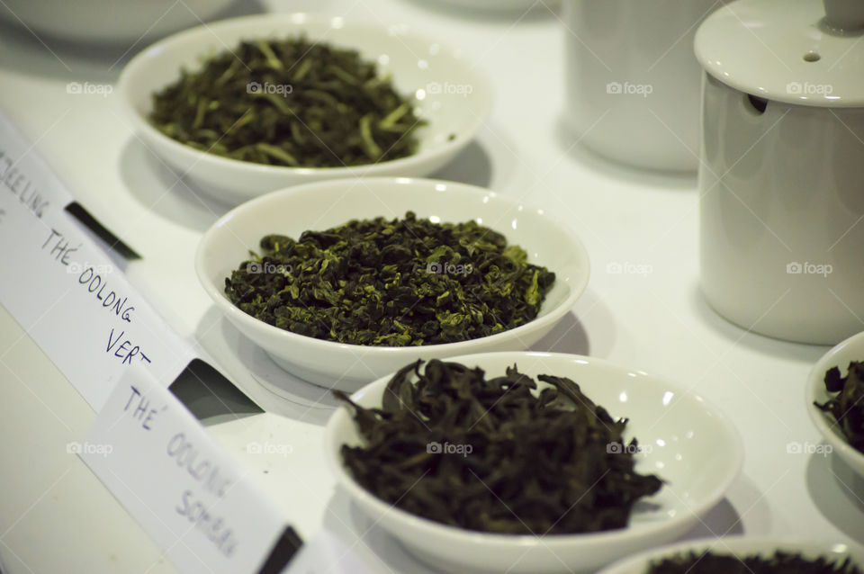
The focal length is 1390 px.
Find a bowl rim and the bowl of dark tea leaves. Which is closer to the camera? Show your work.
Bowl rim: at (533, 538), depth ≈ 32.1 cm
Bowl of dark tea leaves: at (387, 275), depth ≈ 41.0 cm
Depths: 32.1 < 41.0
Answer: bowl rim
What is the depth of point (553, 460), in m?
0.337
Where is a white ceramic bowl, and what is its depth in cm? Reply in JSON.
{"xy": [390, 205], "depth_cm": 45.6}
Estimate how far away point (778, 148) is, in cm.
38.0
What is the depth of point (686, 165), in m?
0.493
